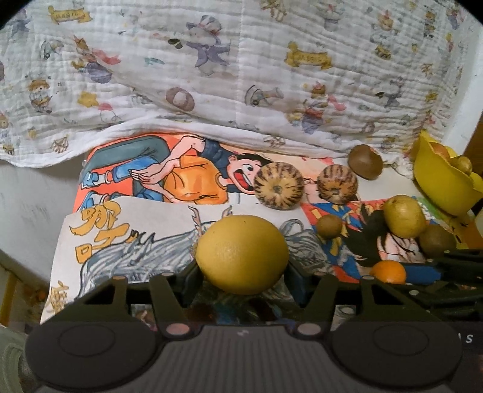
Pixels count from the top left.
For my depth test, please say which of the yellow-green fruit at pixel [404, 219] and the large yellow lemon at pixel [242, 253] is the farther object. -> Looks like the yellow-green fruit.
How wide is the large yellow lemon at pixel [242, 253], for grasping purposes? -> I'd estimate 5.4 cm.
